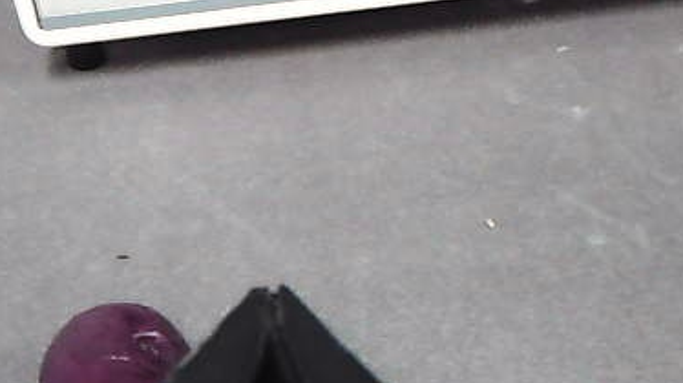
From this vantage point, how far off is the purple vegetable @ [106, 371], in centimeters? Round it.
21 cm

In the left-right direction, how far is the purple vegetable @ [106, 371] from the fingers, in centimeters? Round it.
left by 4 cm

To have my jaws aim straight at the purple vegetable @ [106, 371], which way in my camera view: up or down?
down

